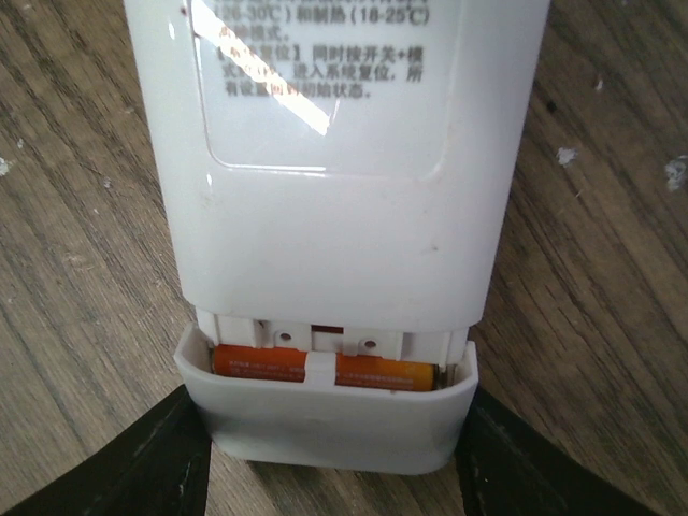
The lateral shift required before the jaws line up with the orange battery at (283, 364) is 0.013m left.
